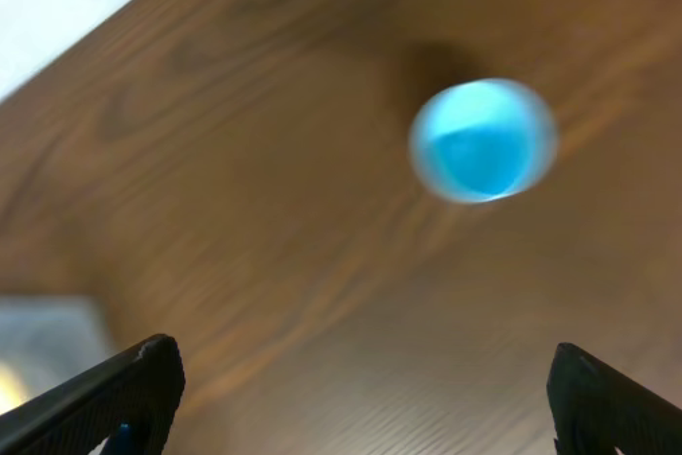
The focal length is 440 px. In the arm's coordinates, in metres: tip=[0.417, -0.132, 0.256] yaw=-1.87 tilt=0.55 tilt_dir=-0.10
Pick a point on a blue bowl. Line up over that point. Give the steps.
Blue bowl: pixel (484, 136)
Spot straight below the gripper: (399, 295)
Error right in the image ~ 0.068 m
Error up in the image ~ 0.126 m
Image right, in the arm's axes = (cos(yaw), sin(yaw)) = (cos(-1.87), sin(-1.87)) = (-0.295, -0.956)
Image up, in the arm's axes = (-sin(yaw), cos(yaw)) = (0.956, -0.295)
Move = error right * image right + error up * image up = 0.068 * (-0.295, -0.956) + 0.126 * (0.956, -0.295) = (0.100, -0.102) m
Goal = tip + move = (0.417, -0.132) + (0.100, -0.102) = (0.517, -0.234) m
Distance to move = sqrt(0.100**2 + (-0.102)**2) = 0.143 m
Lined up before the move (within 0.02 m)? 0.143 >= 0.02, so no
